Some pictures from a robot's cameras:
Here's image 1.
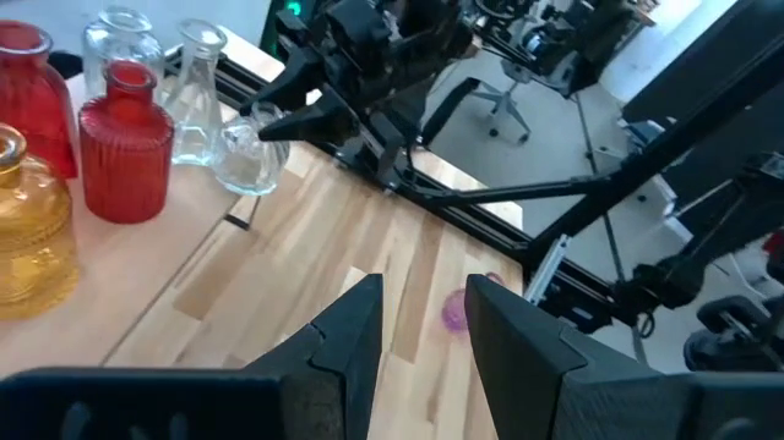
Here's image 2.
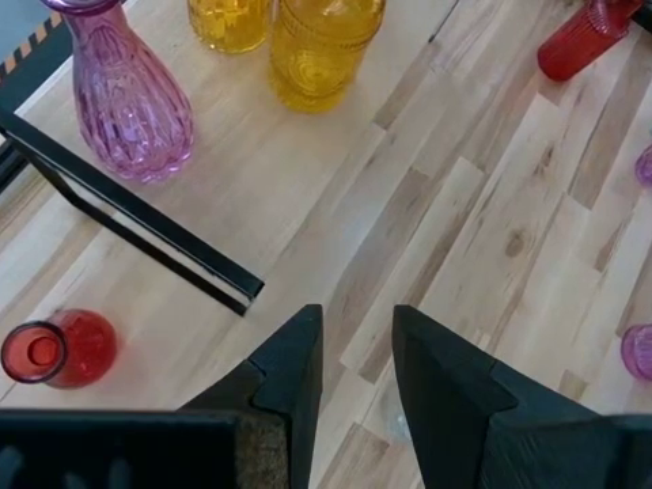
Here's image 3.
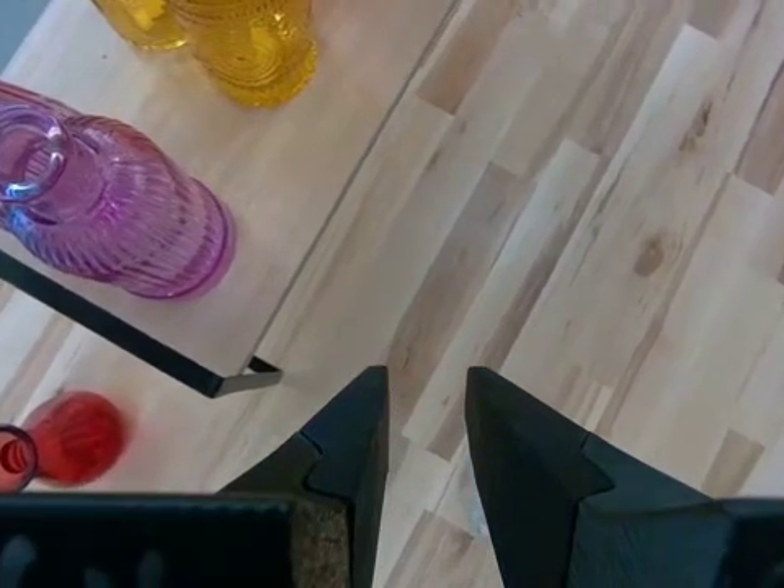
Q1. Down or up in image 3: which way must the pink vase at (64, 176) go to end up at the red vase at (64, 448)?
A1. down

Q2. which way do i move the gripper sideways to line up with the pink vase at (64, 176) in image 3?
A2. left

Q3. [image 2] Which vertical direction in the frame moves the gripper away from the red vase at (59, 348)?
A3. up

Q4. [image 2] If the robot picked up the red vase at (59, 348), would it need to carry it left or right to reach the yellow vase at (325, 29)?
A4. right

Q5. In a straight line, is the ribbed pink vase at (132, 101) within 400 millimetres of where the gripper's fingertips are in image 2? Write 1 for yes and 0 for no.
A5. 1

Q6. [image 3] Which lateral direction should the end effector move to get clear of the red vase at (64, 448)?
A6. right

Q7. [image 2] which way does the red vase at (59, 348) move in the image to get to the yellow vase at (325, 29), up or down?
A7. up

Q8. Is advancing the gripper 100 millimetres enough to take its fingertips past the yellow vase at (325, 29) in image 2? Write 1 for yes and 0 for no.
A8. 0

